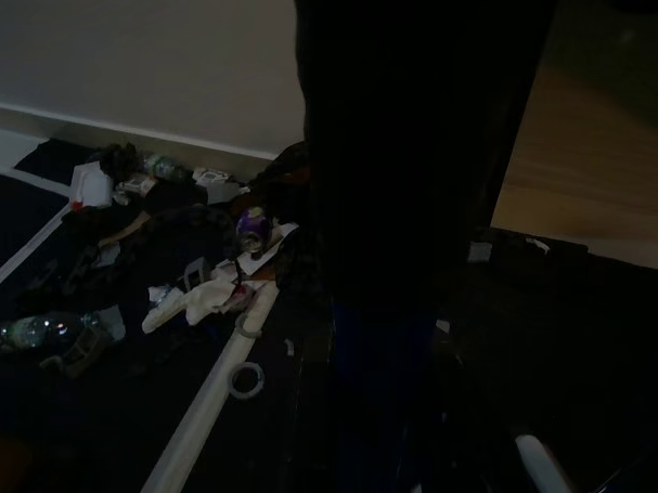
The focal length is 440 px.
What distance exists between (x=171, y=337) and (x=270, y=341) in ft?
0.623

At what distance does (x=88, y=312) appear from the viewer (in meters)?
0.879

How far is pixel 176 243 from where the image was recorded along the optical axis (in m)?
0.982

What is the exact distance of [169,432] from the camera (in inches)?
28.35

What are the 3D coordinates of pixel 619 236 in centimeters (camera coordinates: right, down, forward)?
(58.2, -1.9, 87.9)

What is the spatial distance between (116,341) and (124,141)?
1.907 feet

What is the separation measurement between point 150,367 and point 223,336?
0.460ft

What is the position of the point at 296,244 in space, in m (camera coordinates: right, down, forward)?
(-0.065, -0.004, 0.885)

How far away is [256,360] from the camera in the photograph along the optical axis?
2.584 feet

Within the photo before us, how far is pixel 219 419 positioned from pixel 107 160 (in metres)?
0.718

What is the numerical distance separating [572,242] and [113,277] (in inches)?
36.81

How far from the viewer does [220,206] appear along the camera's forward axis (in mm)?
1026

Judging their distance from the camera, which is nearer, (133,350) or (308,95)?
(308,95)

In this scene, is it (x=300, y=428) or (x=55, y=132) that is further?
(x=55, y=132)

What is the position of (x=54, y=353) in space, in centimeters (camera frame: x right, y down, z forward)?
(-51.7, 20.2, 82.9)

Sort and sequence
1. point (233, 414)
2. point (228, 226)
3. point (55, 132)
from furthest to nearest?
point (55, 132) → point (228, 226) → point (233, 414)

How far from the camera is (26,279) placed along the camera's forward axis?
0.962 metres

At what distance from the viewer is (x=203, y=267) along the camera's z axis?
888 mm

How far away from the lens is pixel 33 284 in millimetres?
904

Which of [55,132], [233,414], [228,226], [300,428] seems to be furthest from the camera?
[55,132]

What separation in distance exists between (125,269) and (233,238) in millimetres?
246

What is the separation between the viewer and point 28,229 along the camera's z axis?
3.488 ft
